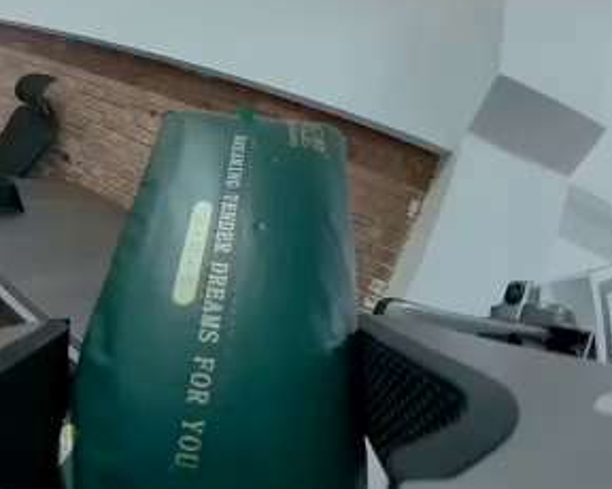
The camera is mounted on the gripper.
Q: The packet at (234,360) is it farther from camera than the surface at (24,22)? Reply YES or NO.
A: NO.
